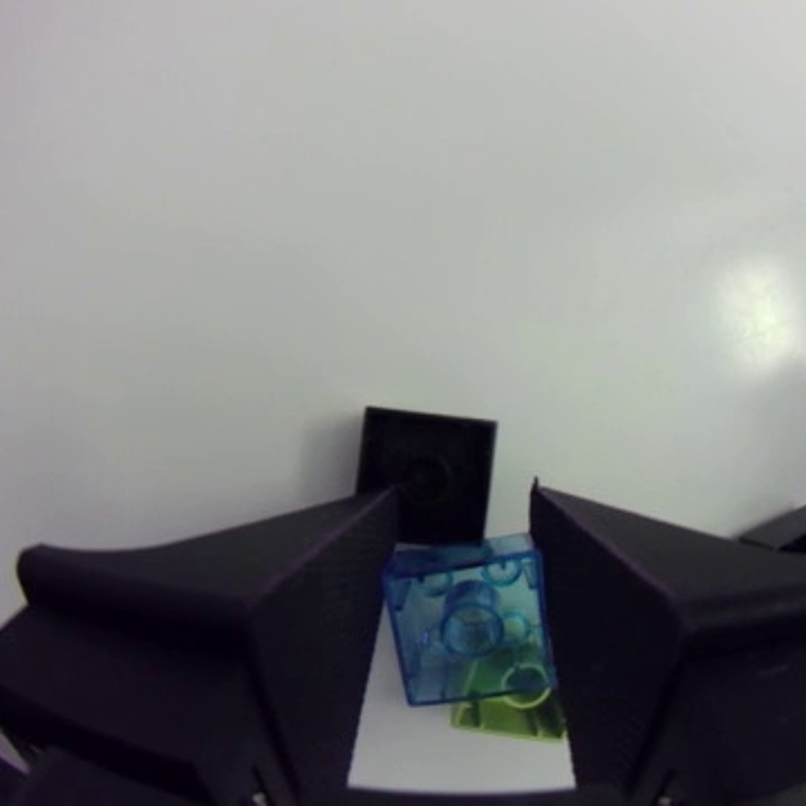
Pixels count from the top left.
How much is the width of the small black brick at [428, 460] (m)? Approximately 0.031 meters
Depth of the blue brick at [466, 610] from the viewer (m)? Approximately 0.104 meters
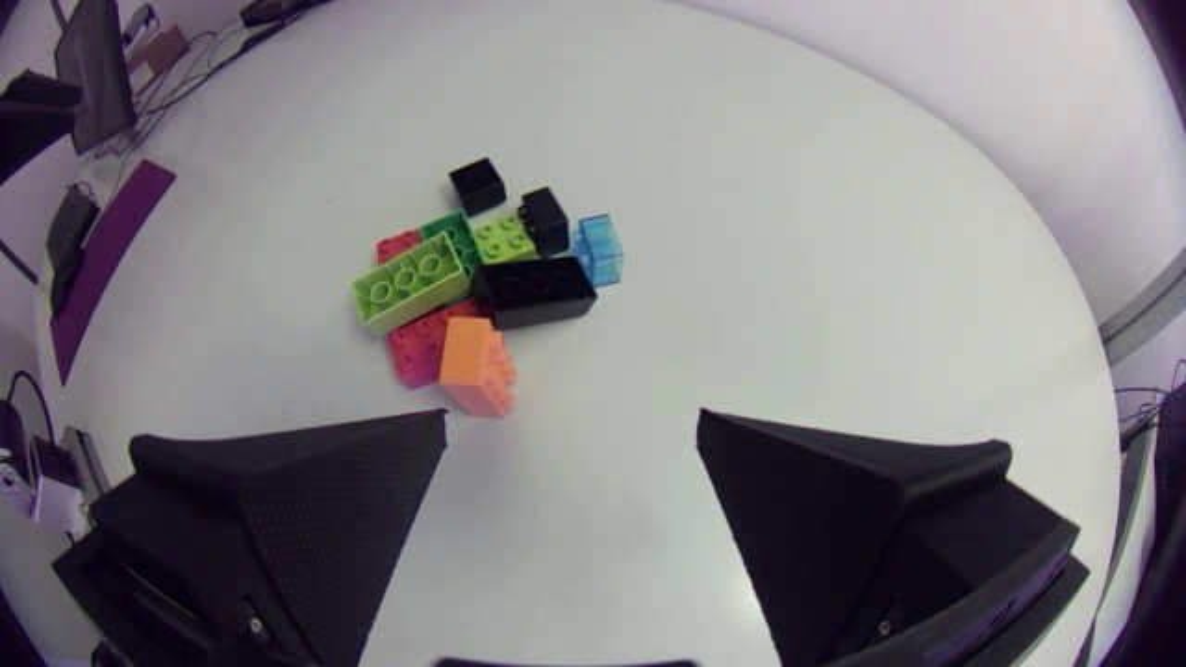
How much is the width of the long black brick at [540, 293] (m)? Approximately 0.035 meters
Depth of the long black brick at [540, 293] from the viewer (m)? Approximately 0.222 meters
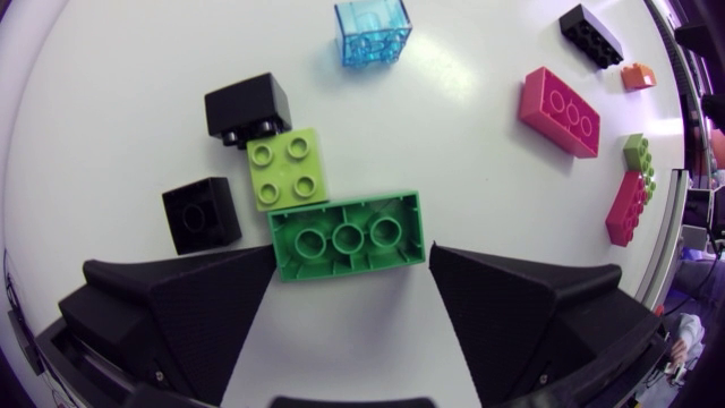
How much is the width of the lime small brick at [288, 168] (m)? Approximately 0.032 meters
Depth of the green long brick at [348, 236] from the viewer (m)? Approximately 0.108 meters
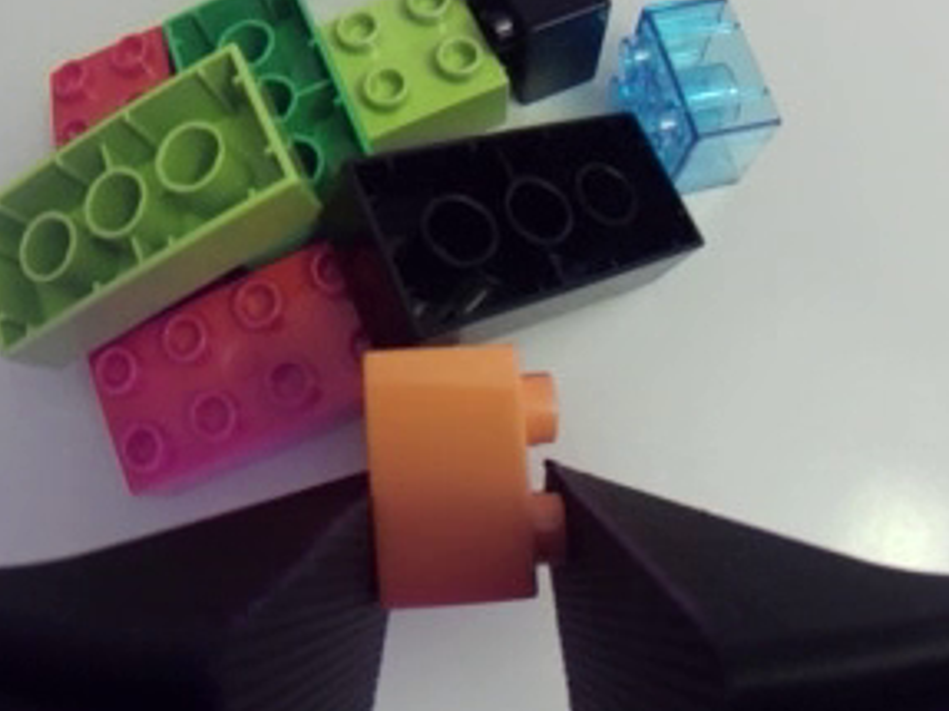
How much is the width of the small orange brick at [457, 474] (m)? Approximately 0.023 meters
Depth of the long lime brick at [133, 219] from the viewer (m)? Approximately 0.119 meters
